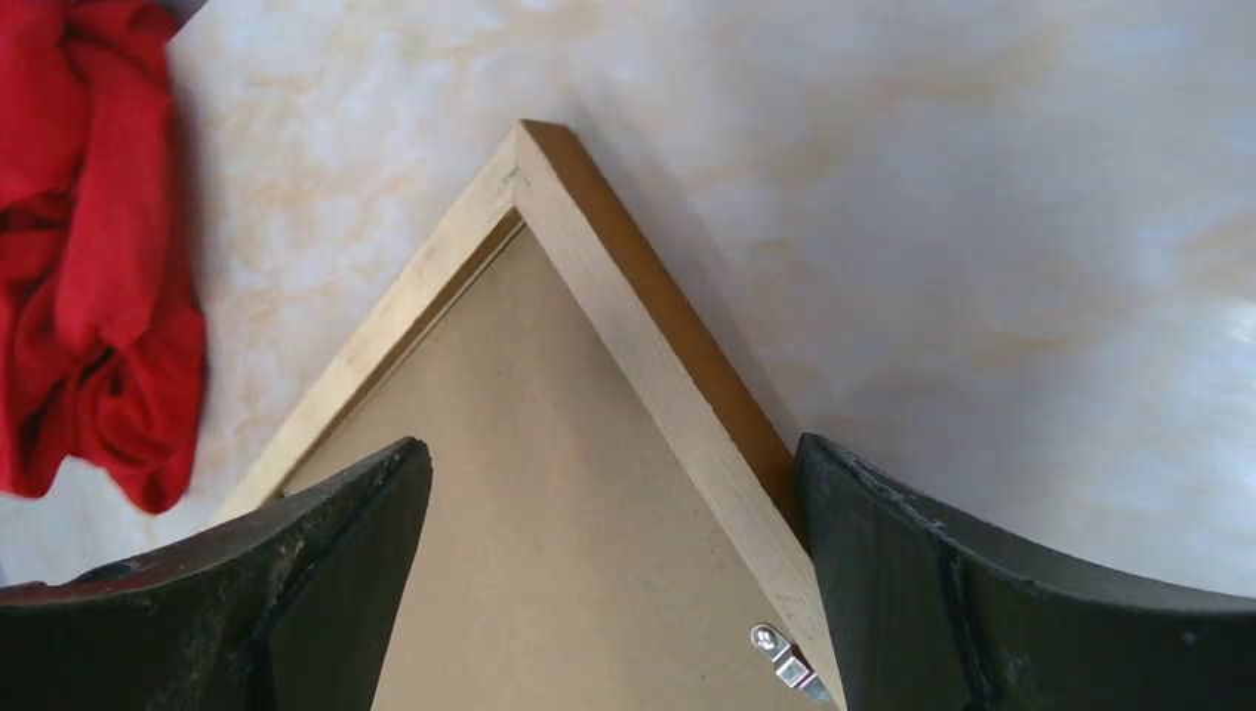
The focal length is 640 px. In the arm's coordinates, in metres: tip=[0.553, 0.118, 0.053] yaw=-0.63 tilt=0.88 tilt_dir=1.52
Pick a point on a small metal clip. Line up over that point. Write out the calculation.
Small metal clip: pixel (796, 673)
Where the gripper would land: (669, 422)
Gap right in the image ≈ 0.037 m
Gap up in the image ≈ -0.060 m
Image right, in the arm's axes = (cos(yaw), sin(yaw)) = (cos(-0.63), sin(-0.63)) = (0.808, -0.589)
Image up, in the arm's axes = (-sin(yaw), cos(yaw)) = (0.589, 0.808)
Move = gap right · image right + gap up · image up = 0.037 · (0.808, -0.589) + (-0.060) · (0.589, 0.808) = (-0.005, -0.070) m
New position = tip + move = (0.553, 0.118) + (-0.005, -0.070) = (0.548, 0.048) m
Length of the move = √((-0.005)² + (-0.070)²) = 0.070 m
Already lined up (within 0.02 m)? 0.070 ≥ 0.02, so no
